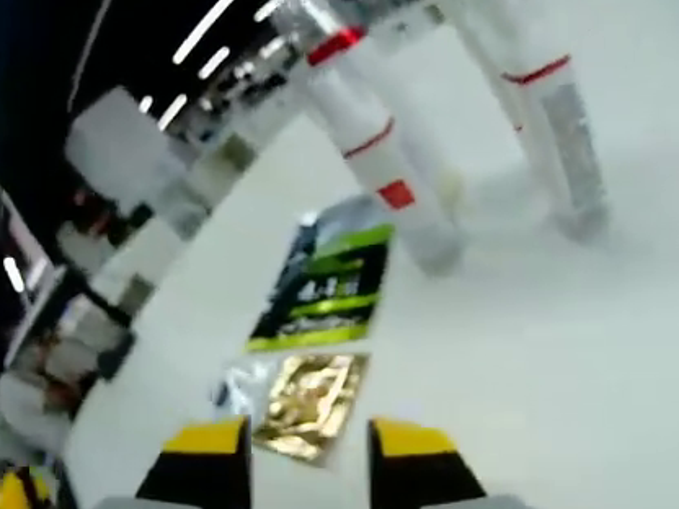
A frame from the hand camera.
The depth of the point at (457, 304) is 154 millimeters.
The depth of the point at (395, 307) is 178 millimeters.
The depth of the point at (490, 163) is 211 millimeters.
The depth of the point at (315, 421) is 153 millimeters.
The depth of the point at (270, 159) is 713 millimeters.
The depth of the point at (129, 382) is 349 millimeters.
